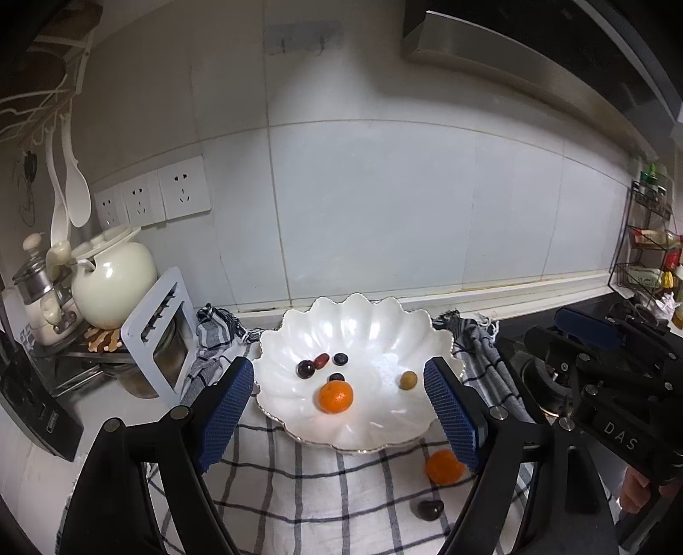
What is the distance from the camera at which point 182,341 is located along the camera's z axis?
1.353ft

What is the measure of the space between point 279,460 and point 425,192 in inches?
17.55

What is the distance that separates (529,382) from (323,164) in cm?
46.4

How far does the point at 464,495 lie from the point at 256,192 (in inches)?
19.67

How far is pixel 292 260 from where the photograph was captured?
0.435 metres

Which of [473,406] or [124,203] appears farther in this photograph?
[124,203]

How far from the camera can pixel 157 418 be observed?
1.012ft

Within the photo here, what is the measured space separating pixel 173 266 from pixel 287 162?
27.6 cm

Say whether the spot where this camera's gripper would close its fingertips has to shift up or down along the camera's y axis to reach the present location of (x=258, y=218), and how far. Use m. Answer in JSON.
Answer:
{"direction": "up", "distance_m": 0.147}

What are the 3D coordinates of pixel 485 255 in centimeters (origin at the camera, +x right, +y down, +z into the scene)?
(29.4, -6.8, 46.5)

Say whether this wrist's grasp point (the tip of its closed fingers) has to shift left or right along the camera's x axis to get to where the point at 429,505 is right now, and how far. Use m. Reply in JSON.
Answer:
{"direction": "right", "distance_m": 0.096}

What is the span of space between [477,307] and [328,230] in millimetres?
354

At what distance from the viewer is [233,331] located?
0.445 m

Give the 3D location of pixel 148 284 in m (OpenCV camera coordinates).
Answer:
(-0.287, -0.008, 0.321)

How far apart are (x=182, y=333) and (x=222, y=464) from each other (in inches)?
10.11

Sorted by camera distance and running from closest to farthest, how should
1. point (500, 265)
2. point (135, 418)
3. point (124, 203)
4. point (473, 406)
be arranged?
point (473, 406)
point (135, 418)
point (124, 203)
point (500, 265)

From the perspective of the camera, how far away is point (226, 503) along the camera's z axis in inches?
8.33

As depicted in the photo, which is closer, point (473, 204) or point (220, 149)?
point (220, 149)

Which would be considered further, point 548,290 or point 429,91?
point 548,290

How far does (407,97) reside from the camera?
308mm

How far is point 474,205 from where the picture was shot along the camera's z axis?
40.9cm

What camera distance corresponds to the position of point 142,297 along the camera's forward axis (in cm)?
30.8

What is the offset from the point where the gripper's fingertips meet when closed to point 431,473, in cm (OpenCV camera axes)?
(10.4, 16.9, 9.6)

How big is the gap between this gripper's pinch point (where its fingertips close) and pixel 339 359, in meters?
0.276

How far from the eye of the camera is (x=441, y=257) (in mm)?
458

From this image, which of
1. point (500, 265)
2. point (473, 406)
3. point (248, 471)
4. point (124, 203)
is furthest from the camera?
point (500, 265)

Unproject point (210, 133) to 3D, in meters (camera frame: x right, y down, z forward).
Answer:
(-0.192, -0.235, 0.308)
